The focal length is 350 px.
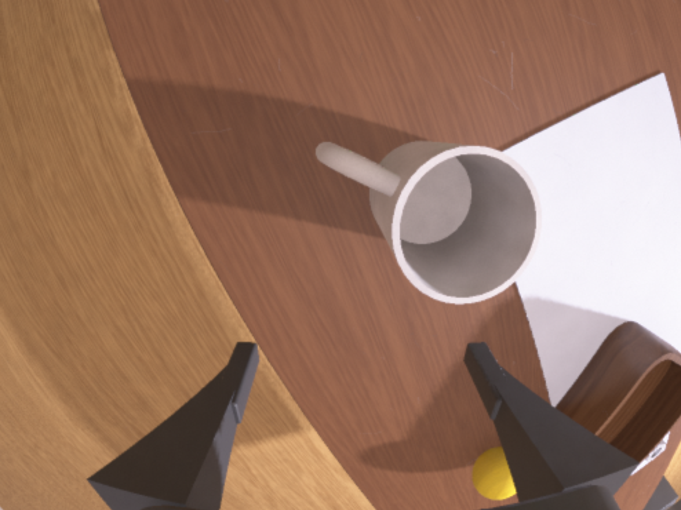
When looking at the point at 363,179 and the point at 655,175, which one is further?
the point at 655,175

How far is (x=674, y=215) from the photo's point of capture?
8.51 inches

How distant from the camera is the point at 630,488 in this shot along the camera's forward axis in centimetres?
39.8

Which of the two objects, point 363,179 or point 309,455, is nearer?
point 363,179

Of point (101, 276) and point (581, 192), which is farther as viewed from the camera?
point (101, 276)

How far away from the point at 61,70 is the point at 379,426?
1.118 m

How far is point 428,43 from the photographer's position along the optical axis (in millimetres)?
181

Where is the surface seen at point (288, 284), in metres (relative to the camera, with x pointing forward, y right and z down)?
(0.230, -0.035, 0.020)

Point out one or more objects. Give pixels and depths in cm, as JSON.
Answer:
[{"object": "bin", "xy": [618, 382], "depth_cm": 22.1}, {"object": "mug", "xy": [450, 214], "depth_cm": 21.3}, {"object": "ball", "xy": [492, 474], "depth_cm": 25.7}]

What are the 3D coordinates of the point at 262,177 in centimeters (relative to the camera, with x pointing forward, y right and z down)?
(20.6, -4.7, -4.8)

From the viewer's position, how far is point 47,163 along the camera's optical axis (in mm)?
739

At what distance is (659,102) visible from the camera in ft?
0.601

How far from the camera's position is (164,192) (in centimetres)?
79.5

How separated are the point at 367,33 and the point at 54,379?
1533 millimetres

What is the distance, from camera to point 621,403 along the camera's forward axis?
8.25 inches

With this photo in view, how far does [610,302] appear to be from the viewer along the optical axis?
0.797ft

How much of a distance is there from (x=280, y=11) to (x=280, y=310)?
196mm

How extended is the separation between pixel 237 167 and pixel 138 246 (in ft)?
2.614
